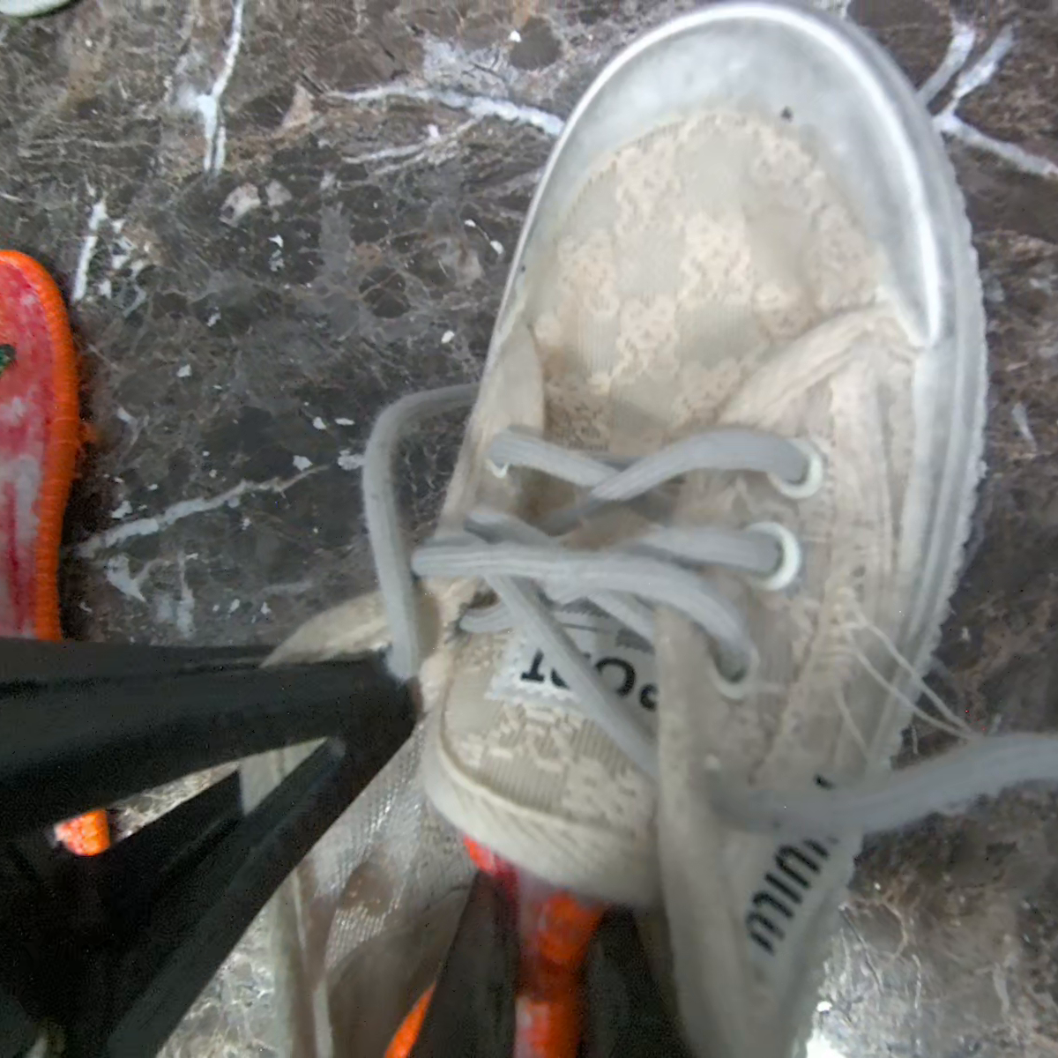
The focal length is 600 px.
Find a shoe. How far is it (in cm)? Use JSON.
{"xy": [667, 787], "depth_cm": 7.7}
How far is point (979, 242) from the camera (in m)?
0.15
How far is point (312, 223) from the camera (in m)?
0.20
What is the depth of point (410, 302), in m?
0.19
